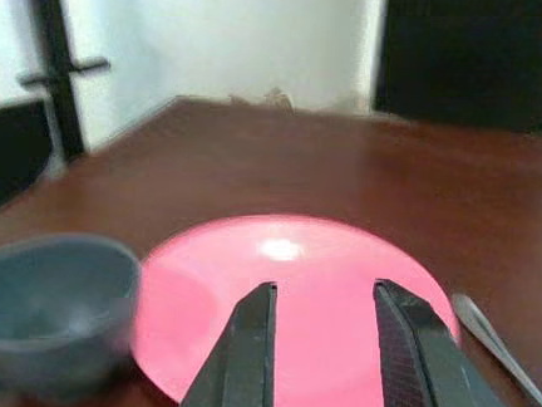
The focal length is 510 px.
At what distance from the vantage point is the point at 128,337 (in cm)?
28.0

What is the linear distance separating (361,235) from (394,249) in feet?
0.102

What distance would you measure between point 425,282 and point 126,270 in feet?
0.701

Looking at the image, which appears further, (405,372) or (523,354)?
(523,354)

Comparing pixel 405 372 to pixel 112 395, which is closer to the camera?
pixel 405 372

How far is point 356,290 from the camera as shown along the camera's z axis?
1.225 feet

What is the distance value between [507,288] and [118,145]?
18.38 inches

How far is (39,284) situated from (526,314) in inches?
13.40

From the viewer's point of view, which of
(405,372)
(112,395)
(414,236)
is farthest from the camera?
(414,236)

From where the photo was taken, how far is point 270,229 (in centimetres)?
42.7

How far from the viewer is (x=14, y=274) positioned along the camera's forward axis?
0.995 ft

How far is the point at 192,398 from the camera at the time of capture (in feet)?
0.236

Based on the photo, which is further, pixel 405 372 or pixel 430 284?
pixel 430 284

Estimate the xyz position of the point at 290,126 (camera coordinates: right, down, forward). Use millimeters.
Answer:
(29, -113, 746)

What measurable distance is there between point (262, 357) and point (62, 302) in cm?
27.4

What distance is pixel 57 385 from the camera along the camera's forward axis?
10.08 inches

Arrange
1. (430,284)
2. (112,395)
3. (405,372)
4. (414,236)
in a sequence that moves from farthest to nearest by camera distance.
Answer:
(414,236) → (430,284) → (112,395) → (405,372)

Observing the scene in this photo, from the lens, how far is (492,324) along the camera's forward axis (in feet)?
1.152

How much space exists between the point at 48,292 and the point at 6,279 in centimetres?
2.5

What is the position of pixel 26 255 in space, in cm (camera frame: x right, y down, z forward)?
(-15.4, 3.3, 31.1)

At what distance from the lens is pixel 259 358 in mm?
76

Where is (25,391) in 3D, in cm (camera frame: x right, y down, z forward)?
(-13.0, 10.0, 25.8)

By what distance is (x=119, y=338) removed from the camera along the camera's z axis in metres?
0.269
